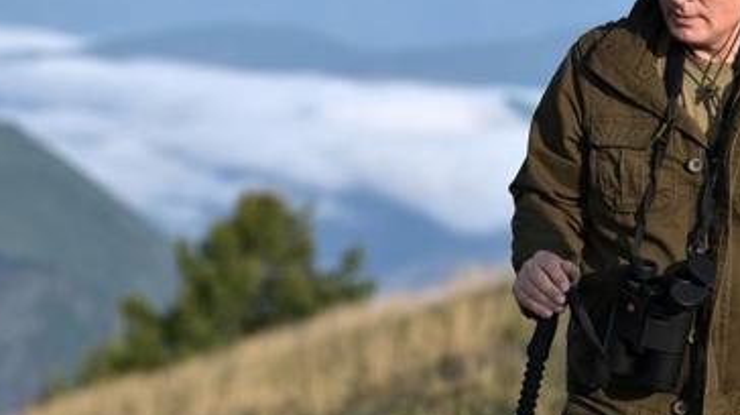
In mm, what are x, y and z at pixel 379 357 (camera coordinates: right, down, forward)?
(81, 1322, 13330)

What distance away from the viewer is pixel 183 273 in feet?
137

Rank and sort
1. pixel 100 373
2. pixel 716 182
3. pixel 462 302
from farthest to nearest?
1. pixel 100 373
2. pixel 462 302
3. pixel 716 182

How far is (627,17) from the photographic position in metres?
3.87

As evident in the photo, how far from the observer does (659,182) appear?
368cm

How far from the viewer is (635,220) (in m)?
3.73

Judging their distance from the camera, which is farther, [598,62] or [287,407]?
[287,407]

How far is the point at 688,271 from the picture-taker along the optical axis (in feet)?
11.8

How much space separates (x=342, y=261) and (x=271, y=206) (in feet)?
9.57

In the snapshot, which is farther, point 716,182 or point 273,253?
point 273,253

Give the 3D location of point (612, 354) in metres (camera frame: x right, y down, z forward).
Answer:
(0.60, 0.37, 3.72)

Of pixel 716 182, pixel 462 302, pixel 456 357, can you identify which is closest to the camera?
pixel 716 182

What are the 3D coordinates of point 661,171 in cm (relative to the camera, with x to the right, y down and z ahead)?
(72, -9, 368)

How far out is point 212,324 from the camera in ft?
137

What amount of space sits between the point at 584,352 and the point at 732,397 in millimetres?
388

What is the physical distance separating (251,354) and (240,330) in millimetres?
24405

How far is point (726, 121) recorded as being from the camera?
3.65 metres

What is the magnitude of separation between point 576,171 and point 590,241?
0.70ft

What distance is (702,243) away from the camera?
367cm

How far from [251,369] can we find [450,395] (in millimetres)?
6349

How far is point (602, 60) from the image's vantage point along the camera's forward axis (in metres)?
3.76

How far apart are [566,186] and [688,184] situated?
0.33 meters

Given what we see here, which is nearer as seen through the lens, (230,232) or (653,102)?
(653,102)
